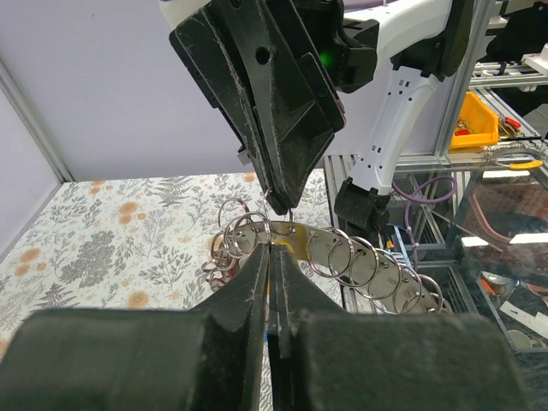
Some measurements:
The spot at (x=30, y=74) vs the spot at (x=506, y=51): is the first one farther from the camera? no
Distance from camera to the spot at (x=102, y=160) minus distance to the spot at (x=458, y=283): what is it? Tell me briefly. by 13.2 inches
Find the real distance, not the image one, between the spot at (x=235, y=115) and the spot at (x=506, y=51). Tell me briefly. ~60.7 inches
What distance is there between the spot at (x=30, y=74) and the spot at (x=97, y=117)? Tell me briefly. Looks like 6.2 inches.
